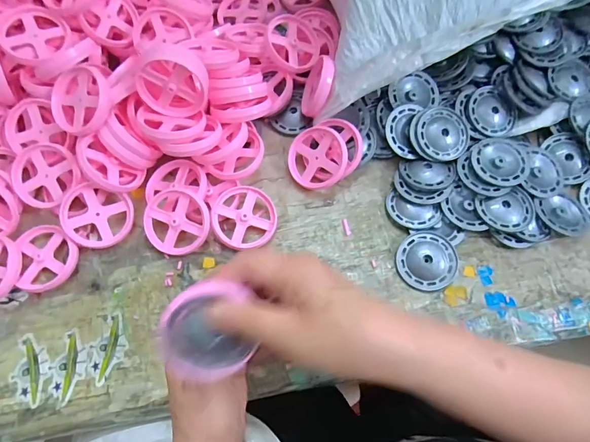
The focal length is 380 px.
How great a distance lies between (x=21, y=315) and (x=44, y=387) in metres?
0.073

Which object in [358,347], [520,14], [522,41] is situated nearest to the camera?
[358,347]

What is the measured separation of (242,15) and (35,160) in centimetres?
30.0

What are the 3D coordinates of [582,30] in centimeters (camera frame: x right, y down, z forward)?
(34.7, -23.0, 46.2)

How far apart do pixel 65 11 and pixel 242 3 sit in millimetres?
207

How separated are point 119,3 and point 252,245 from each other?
1.038ft

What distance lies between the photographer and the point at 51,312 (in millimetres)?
361

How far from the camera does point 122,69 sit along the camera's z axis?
1.198ft

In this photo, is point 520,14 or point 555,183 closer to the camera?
point 520,14

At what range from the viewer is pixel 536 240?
38.7cm

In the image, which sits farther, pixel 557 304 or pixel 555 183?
pixel 555 183

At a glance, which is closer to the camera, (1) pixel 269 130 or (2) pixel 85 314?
(2) pixel 85 314

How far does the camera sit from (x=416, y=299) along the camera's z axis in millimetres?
367

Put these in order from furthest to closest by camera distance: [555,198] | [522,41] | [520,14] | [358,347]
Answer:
[522,41] → [555,198] → [520,14] → [358,347]

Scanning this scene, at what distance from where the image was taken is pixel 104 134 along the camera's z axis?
36.7cm

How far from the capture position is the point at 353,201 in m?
0.409

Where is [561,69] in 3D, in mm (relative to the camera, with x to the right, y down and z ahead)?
(307, -175, 441)

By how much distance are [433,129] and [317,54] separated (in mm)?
156

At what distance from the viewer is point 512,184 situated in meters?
0.393

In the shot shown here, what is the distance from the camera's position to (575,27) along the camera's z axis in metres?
0.464

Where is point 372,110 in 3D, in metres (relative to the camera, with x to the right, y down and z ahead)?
(0.085, -0.122, 0.420)

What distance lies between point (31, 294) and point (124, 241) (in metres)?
0.096

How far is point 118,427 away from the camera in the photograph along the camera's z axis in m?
0.331
